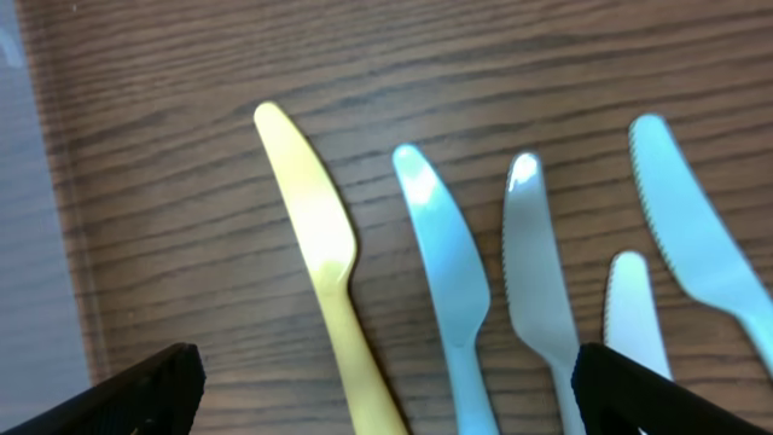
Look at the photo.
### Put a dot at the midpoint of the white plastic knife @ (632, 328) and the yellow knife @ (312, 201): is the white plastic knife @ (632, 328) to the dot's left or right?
right

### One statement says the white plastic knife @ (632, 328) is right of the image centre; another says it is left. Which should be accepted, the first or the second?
the first

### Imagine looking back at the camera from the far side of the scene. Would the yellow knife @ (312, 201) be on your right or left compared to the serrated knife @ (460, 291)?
right

